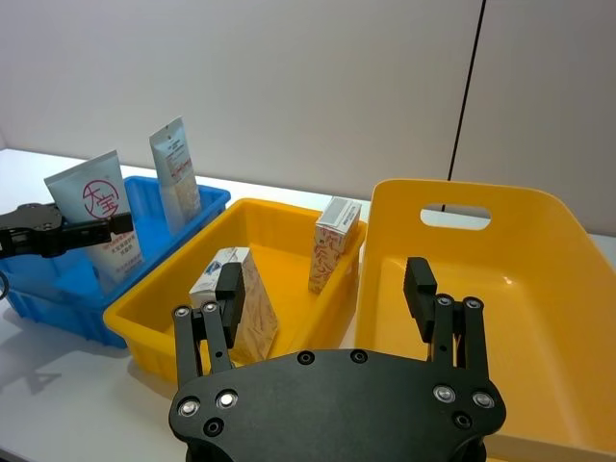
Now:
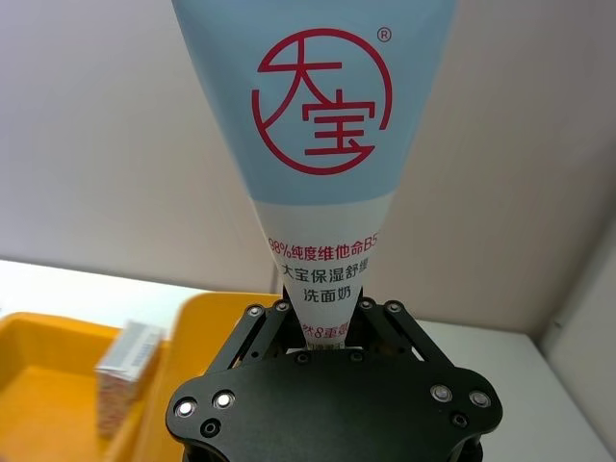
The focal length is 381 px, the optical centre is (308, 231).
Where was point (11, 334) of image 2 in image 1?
[242, 213]
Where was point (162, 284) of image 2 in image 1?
[341, 197]
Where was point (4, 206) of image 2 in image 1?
[222, 132]
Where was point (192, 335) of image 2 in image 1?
[382, 218]
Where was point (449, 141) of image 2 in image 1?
out of view
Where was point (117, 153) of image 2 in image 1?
[309, 75]
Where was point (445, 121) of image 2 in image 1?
out of view
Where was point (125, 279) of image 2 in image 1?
[310, 193]
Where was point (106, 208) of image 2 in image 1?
[297, 127]
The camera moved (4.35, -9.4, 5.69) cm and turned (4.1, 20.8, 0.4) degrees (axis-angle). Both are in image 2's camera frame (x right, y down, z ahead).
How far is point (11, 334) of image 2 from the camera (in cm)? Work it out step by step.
Same point in image 1: (242, 213)
Lens distortion: small
Without the rotation = (242, 213) rotated by (-4.1, -20.8, -0.4) degrees = (82, 241)
Shift in y = 241 - 334 = -93 px
Pixels from centre = 241 - 231 = 10 px
Depth = (focal length * move down - pixels from centre * move ahead) / shift = (381 * (-9.4) - 10 * 5.69) / (-93) = (-3581.4 - 56.9) / (-93) = -3638.3 / (-93) = 39.1 cm
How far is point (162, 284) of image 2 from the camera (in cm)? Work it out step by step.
Same point in image 1: (341, 197)
Lens distortion: small
Without the rotation = (341, 197) rotated by (-4.1, -20.8, -0.4) degrees = (200, 224)
Shift in y = 224 - 284 = -60 px
Pixels from centre = 224 - 231 = -7 px
Depth = (focal length * move down - pixels from centre * move ahead) / shift = (381 * (-9.4) - (-7) * 5.69) / (-60) = (-3581.4 - (-39.83)) / (-60) = -3541.57 / (-60) = 59.0 cm
